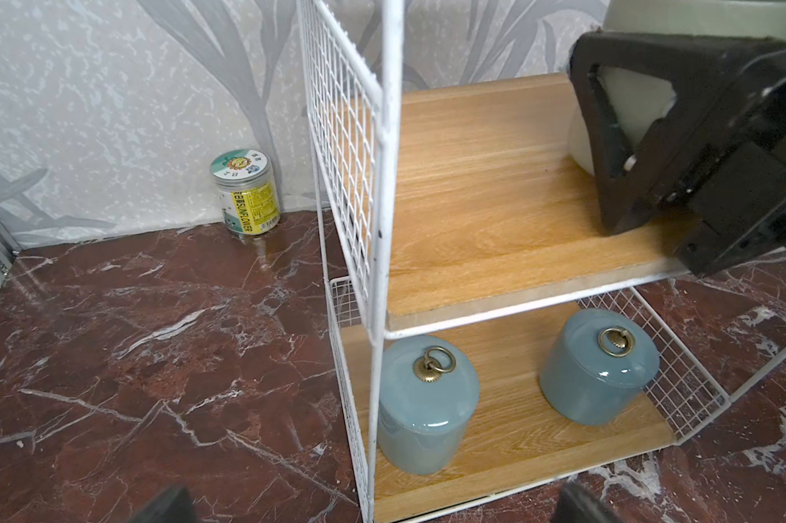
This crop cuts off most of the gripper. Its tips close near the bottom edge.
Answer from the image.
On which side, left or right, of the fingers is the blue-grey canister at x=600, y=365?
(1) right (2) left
(1) right
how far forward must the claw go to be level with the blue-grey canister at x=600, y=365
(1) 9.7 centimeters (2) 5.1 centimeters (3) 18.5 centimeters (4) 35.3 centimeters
(3) 18.5 centimeters
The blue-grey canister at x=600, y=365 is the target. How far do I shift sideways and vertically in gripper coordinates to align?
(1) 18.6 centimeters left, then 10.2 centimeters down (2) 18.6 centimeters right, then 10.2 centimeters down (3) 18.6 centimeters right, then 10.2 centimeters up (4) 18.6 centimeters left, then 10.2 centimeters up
(2) 18.6 centimeters right, then 10.2 centimeters down
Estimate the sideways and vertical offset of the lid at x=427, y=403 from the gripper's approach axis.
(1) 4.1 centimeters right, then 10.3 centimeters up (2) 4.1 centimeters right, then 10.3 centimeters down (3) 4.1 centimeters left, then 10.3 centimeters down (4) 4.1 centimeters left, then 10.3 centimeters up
(2) 4.1 centimeters right, then 10.3 centimeters down
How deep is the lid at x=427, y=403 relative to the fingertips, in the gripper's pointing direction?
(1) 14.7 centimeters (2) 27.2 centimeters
(1) 14.7 centimeters
